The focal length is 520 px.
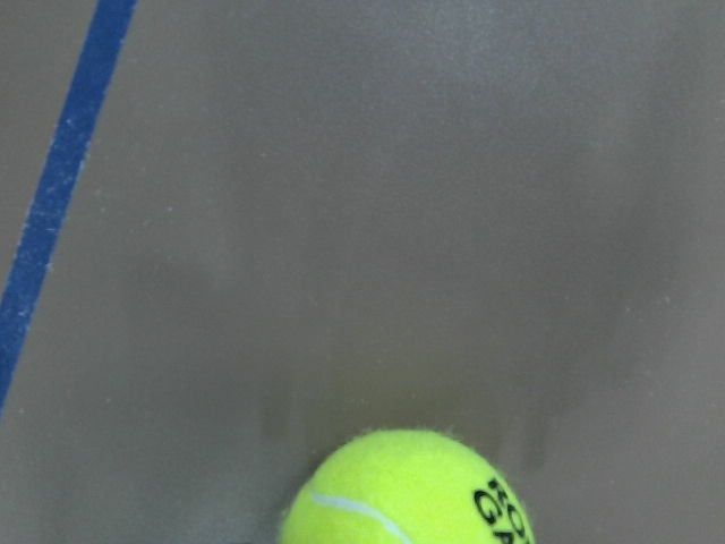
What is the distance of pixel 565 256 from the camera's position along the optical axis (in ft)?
0.546

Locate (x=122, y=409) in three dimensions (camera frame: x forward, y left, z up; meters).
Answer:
(0.167, 0.077, -0.045)

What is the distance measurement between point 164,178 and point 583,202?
129mm

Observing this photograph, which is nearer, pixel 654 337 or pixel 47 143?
pixel 47 143

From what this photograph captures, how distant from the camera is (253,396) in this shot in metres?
0.168

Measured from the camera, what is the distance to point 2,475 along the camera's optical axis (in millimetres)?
169

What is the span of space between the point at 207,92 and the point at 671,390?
0.177 m

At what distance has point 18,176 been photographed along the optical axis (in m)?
0.153

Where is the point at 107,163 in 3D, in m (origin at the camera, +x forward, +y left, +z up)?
(0.154, 0.075, 0.031)

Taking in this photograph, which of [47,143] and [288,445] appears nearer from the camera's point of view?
[47,143]

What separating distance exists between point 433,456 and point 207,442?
7.7cm

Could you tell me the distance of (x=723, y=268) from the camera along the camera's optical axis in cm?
17.0

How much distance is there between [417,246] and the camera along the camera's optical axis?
0.535 feet

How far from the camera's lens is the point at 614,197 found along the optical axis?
0.538ft

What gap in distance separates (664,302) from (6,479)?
22.2cm

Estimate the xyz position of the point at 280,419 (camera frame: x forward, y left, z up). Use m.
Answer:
(0.170, 0.027, -0.049)

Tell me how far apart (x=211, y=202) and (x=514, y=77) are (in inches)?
3.87

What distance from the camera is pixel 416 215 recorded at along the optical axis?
0.162 meters

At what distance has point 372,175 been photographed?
0.521ft

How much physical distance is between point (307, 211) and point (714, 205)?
129 millimetres
